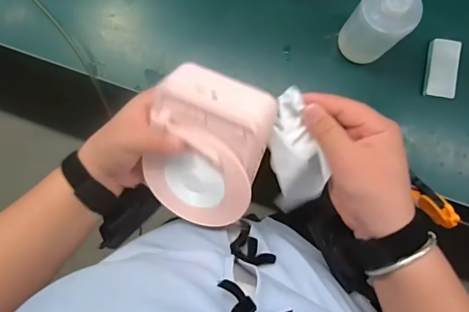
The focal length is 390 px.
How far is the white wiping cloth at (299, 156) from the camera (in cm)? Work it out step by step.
Opposite edges: (287, 88), (305, 202)
Actual size ≈ 10.6 cm
Size in pixels = √((305 - 287)² + (202 - 88)²) = 115 px
Distance = focal length · actual size / size in pixels = 390 · 10.6 / 115 = 35.9 cm
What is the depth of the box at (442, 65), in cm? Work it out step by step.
Opposite edges: (446, 39), (438, 97)
Actual size ≈ 9.3 cm
Size in pixels = √((446 - 438)² + (97 - 39)²) = 59 px
Distance = focal length · actual size / size in pixels = 390 · 9.3 / 59 = 61.5 cm
